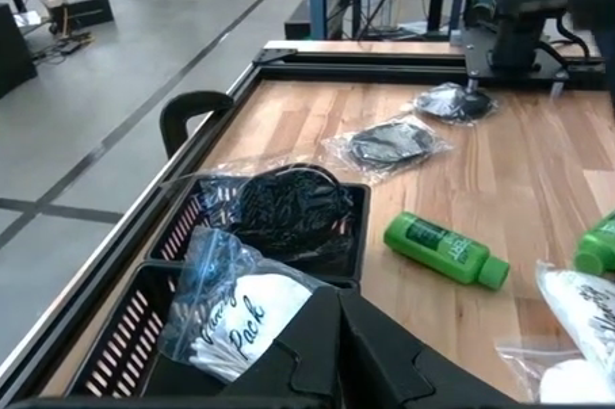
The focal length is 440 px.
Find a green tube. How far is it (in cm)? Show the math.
Pixel: (443, 249)
Endpoints: (390, 224), (505, 280)
Span in pixels = √((505 − 390)² + (280 − 224)²) = 128 px
True span ≈ 10.1 cm
Distance from the camera = focal length × true span ÷ span in pixels = 440 × 10.1 ÷ 128 = 34.7 cm
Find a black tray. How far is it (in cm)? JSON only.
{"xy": [170, 248], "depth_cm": 35.4}
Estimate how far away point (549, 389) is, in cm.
27.0
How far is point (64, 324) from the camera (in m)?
0.33
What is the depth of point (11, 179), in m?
2.39
